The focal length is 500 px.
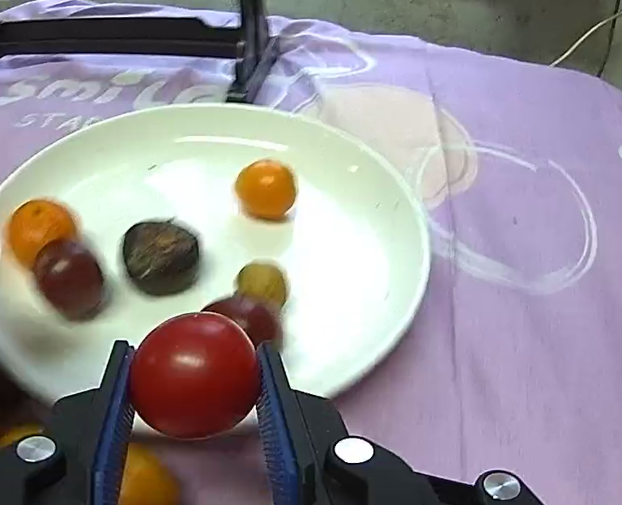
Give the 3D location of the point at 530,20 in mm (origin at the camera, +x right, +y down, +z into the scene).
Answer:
(495, -474, 915)

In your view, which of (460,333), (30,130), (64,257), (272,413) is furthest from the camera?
(30,130)

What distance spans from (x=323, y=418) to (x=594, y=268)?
0.903 ft

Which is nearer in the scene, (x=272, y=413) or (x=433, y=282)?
(x=272, y=413)

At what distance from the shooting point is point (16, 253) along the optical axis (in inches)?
9.42

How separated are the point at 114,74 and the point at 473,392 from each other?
0.423 m

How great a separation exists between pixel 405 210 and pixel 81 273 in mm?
181

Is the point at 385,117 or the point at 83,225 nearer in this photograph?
the point at 83,225

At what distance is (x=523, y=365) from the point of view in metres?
0.244

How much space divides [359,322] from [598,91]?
43.3cm

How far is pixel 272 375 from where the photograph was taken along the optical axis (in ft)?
0.348

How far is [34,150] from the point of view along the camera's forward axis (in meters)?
0.342

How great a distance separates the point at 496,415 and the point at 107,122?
0.310 meters

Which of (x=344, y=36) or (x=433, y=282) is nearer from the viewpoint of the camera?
(x=433, y=282)

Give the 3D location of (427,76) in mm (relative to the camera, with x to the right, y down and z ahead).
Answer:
(117, -164, 450)

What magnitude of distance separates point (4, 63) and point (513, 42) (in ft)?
3.183

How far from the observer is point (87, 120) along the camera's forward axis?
0.371 meters

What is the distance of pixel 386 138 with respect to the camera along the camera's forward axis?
0.374 meters

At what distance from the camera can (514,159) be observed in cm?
36.9

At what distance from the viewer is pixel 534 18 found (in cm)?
91.0

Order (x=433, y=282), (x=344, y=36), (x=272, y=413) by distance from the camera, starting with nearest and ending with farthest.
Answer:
(x=272, y=413), (x=433, y=282), (x=344, y=36)

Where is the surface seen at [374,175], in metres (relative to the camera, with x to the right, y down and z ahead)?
(0.041, -0.048, 0.315)

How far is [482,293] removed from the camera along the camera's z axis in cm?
27.5
